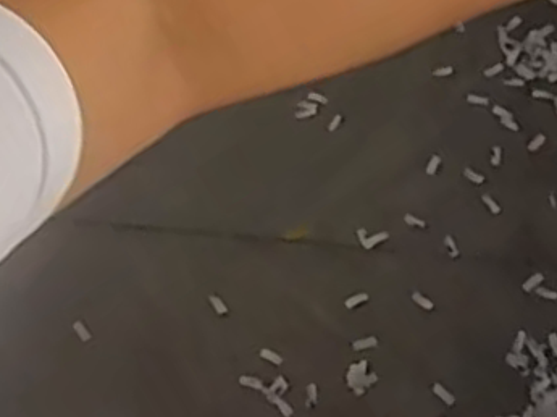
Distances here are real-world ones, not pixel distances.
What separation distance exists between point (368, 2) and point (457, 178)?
0.871 m

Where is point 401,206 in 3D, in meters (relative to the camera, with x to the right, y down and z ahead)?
(0.149, -0.003, 1.180)

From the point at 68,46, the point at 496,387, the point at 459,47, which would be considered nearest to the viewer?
the point at 68,46

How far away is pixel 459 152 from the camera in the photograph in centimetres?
119.9

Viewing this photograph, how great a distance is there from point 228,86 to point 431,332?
0.831 metres

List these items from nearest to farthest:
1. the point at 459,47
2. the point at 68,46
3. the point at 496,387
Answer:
the point at 68,46, the point at 496,387, the point at 459,47

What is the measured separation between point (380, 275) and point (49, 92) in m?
0.912

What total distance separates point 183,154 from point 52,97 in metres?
0.909

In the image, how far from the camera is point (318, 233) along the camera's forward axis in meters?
1.171

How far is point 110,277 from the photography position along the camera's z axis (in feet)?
3.763

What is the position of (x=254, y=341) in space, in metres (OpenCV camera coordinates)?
(-0.027, 0.152, 1.129)

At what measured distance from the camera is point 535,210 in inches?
45.84

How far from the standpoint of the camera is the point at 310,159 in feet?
3.937

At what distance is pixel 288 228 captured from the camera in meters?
1.173

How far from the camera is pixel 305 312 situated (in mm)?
1139

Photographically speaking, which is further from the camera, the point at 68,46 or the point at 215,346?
the point at 215,346

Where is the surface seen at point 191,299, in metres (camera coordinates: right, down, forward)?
(-0.101, 0.106, 1.146)

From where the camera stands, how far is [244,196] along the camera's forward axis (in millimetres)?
1177

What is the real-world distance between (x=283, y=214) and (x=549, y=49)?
0.415m

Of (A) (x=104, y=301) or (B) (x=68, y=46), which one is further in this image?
(A) (x=104, y=301)

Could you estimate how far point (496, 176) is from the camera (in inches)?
46.76

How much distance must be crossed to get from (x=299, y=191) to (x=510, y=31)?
35.9cm

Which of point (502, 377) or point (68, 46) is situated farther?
point (502, 377)
